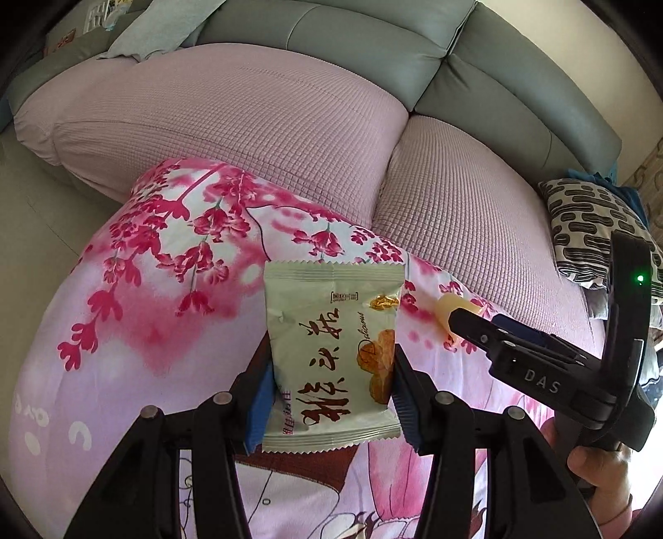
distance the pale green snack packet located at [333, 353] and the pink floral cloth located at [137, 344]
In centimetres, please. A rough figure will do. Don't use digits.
Twelve centimetres
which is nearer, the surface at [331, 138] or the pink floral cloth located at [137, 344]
The pink floral cloth located at [137, 344]
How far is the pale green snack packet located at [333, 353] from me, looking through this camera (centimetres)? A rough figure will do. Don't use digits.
Ten centimetres
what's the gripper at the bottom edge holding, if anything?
pale green snack packet
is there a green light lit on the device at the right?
Yes, a small green light is on.
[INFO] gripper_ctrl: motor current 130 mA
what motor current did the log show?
The log shows a motor current of 130 mA.
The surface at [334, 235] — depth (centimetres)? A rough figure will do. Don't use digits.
Twenty-one centimetres
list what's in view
A snack packet, a pink floral cloth, a grey sofa with pink covers, a patterned cushion, and two black grippers, one held by a hand.
